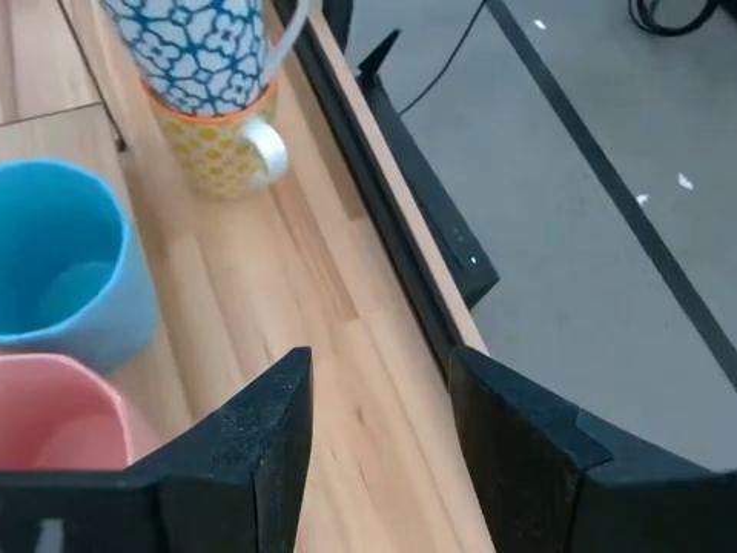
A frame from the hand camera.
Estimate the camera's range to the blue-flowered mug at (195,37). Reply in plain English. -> The estimated depth of the blue-flowered mug at (195,37) from the camera is 242 millimetres.
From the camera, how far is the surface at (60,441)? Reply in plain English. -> The z-distance from the camera to the surface at (60,441) is 258 millimetres.
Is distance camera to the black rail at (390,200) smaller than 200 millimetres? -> no
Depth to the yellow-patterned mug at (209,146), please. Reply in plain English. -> The yellow-patterned mug at (209,146) appears at a camera distance of 311 millimetres.
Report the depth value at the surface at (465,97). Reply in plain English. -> The distance between the lens and the surface at (465,97) is 1631 millimetres.
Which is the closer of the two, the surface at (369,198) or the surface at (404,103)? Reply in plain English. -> Looking at the surface at (369,198) and the surface at (404,103), the camera sits closer to the surface at (369,198).
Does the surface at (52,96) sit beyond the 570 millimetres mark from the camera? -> no
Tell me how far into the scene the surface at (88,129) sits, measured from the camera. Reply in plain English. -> In camera coordinates, the surface at (88,129) has a depth of 344 millimetres.
